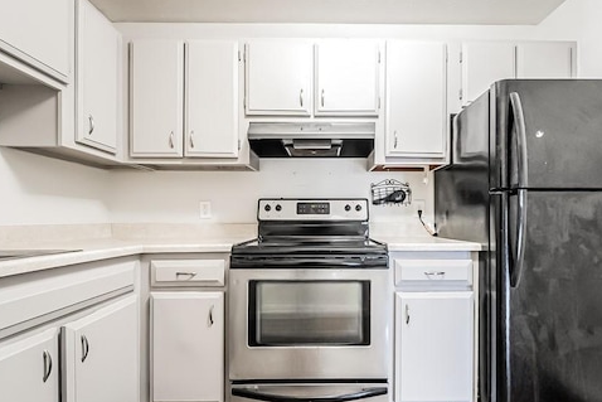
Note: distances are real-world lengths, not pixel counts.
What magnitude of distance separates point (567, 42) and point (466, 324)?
174cm

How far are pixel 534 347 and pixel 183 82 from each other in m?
2.24

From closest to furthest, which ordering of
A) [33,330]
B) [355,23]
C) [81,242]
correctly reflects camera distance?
[33,330] → [81,242] → [355,23]

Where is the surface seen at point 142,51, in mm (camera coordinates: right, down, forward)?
(-887, -844, 2406)

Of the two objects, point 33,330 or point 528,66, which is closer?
point 33,330

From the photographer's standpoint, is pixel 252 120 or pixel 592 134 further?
pixel 252 120

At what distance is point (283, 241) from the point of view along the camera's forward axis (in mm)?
2436

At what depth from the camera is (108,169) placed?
2762 mm

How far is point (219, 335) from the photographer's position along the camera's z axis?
1.99m

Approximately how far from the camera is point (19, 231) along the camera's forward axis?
6.46ft

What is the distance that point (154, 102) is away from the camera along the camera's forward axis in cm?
241

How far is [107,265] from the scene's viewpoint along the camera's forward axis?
1742mm

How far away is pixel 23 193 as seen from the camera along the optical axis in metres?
2.03

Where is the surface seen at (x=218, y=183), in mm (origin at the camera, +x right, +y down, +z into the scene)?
(-535, -112, 2729)

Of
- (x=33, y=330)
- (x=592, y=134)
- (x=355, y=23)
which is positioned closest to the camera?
(x=33, y=330)

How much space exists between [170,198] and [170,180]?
4.5 inches

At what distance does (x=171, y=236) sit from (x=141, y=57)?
1.08 meters

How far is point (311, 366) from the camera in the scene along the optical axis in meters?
1.91

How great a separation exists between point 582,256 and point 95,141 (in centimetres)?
234

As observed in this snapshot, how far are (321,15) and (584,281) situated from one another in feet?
6.83

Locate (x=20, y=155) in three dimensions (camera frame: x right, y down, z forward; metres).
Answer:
(-1.32, -0.21, 2.03)

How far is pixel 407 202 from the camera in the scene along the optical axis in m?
2.67
